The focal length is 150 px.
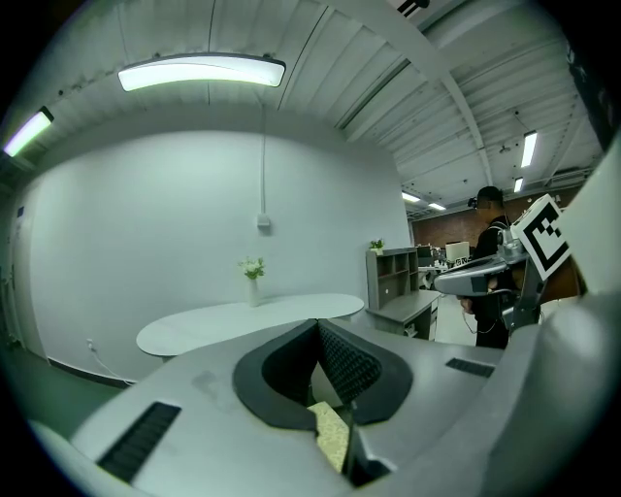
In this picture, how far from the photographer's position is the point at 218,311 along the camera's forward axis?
0.752 m

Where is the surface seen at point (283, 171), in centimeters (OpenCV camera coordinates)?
(-24.2, -63.4, 110.6)

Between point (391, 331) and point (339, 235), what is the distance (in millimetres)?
1031

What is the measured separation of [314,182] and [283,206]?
0.379 metres

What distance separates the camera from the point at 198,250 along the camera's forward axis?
0.816 metres

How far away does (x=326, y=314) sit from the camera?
26.47 inches

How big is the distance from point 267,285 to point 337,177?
3.821ft

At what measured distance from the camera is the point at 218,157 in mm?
885

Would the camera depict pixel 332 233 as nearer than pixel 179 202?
No

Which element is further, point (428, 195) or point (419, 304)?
point (428, 195)

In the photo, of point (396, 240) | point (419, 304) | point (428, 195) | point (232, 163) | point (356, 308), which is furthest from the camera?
point (428, 195)

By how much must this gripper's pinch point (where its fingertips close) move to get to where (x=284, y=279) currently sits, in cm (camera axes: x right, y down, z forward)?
(-22.0, 17.4, 95.1)

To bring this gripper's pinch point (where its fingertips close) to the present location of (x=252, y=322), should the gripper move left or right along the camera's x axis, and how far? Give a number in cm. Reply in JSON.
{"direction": "left", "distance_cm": 29.0}

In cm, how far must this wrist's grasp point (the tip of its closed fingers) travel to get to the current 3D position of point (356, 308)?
68.3

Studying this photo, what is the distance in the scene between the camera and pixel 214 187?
0.875 metres

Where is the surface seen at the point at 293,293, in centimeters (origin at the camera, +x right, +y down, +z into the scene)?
(-15.1, 34.4, 108.1)

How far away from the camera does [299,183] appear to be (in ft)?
3.804

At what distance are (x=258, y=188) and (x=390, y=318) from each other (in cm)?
153.5

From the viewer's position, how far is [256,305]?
0.833 meters

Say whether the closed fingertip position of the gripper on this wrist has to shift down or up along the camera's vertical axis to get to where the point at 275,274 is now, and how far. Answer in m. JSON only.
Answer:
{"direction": "down", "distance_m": 0.133}

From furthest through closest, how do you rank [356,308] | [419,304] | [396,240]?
[396,240] > [419,304] > [356,308]

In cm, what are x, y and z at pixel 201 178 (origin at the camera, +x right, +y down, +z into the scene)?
(-79.5, -50.1, 83.1)

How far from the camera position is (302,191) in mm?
1166

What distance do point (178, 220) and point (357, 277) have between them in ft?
5.001

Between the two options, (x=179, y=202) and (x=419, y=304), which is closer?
(x=179, y=202)

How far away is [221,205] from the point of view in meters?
0.895

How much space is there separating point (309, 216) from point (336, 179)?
0.512m
